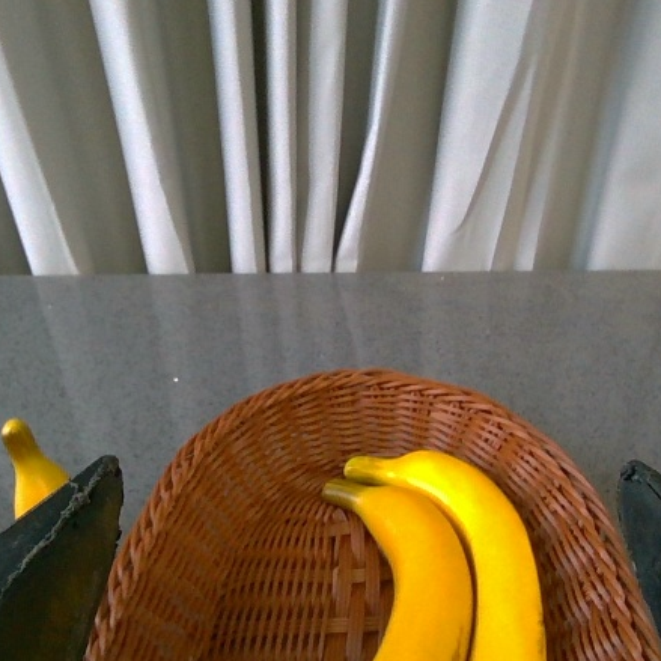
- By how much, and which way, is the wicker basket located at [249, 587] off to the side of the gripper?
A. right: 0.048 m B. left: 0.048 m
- B
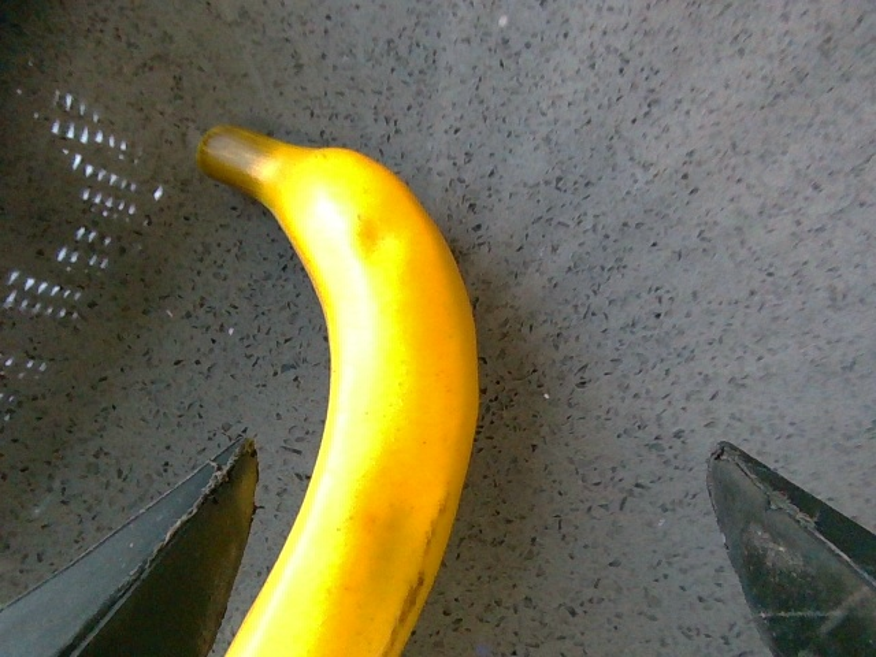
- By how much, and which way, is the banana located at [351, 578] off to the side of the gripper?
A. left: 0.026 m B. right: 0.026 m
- A
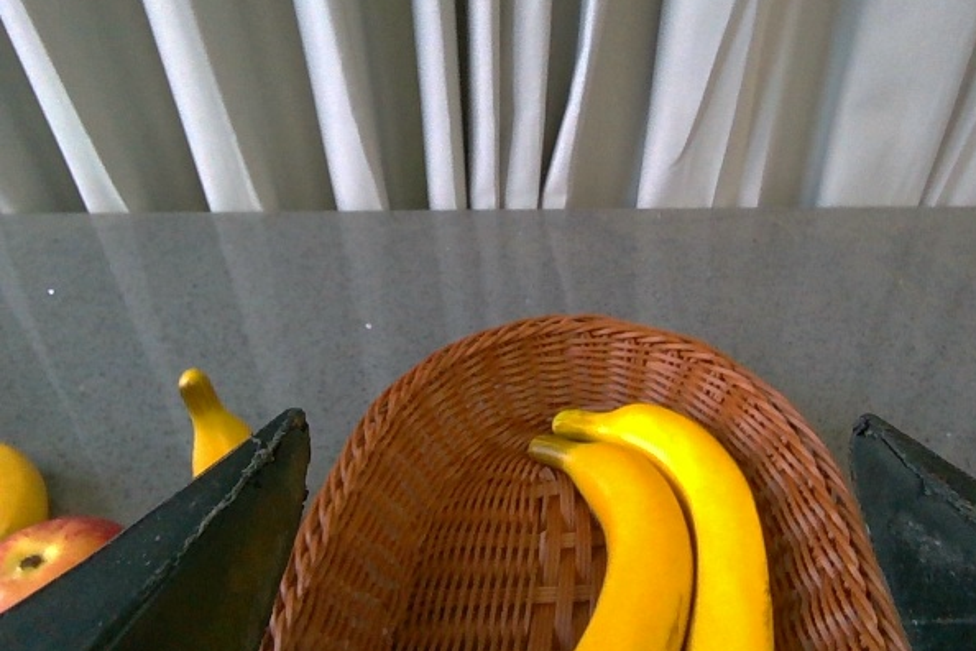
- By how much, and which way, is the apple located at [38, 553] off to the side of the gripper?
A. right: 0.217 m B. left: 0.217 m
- B
